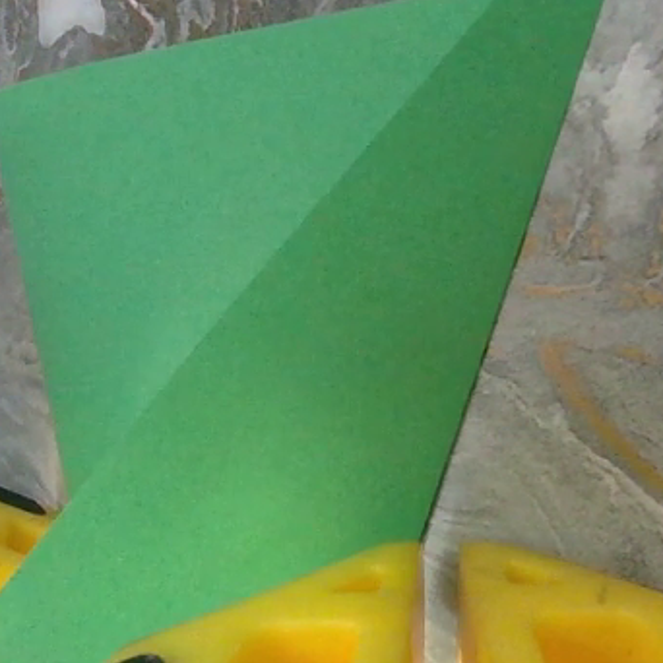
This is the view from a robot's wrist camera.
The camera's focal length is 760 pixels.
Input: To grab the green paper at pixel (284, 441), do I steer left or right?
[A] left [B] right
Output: [A]
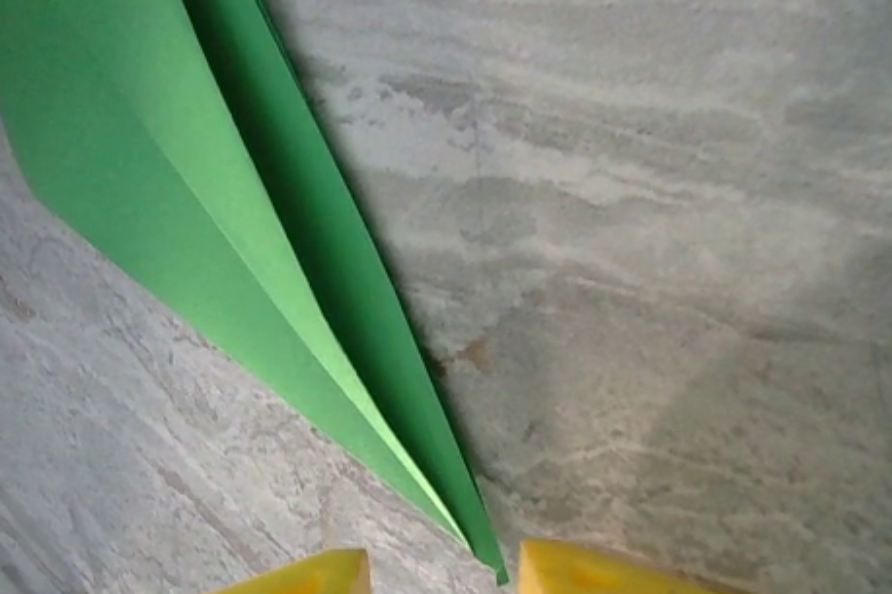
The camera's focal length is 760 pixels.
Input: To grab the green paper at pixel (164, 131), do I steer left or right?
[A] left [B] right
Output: [A]
